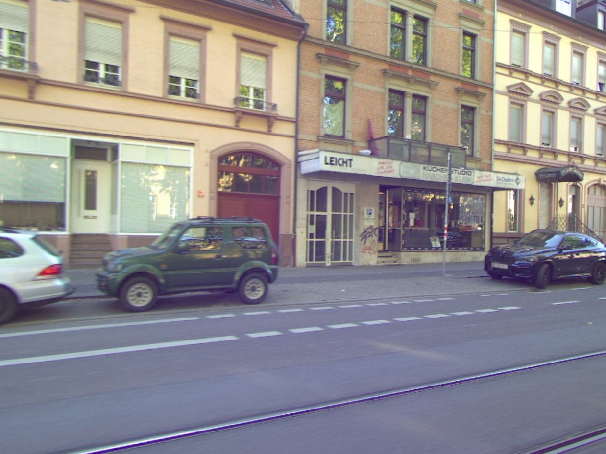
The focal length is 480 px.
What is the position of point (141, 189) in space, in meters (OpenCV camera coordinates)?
(-4.92, -1.12, 15.13)

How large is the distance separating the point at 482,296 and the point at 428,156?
396 inches

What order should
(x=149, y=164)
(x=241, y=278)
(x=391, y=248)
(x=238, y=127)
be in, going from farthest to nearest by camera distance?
(x=391, y=248) → (x=238, y=127) → (x=149, y=164) → (x=241, y=278)

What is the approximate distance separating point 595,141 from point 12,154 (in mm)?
28353

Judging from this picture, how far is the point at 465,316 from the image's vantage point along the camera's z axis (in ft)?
27.1

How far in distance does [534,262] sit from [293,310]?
29.3ft

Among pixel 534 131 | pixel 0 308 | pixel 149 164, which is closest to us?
pixel 0 308

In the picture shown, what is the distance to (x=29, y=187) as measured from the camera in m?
13.7

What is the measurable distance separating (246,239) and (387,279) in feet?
15.8

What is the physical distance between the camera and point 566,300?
10.3 metres

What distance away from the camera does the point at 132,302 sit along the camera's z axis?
895 cm

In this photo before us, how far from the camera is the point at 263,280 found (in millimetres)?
10194

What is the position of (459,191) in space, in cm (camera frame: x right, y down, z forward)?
(711, -156, 2144)

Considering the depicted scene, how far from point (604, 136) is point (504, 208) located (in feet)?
31.3

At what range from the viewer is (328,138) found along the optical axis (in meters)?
18.1

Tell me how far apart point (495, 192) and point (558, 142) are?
5664 millimetres

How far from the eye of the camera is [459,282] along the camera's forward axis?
13687 millimetres

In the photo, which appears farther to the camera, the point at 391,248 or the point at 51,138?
the point at 391,248

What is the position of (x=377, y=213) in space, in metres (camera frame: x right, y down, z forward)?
(3.75, -0.67, 23.75)

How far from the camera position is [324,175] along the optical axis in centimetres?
1804

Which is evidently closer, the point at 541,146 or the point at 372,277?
the point at 372,277

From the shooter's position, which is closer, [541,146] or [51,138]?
[51,138]

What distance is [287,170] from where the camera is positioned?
17.4m
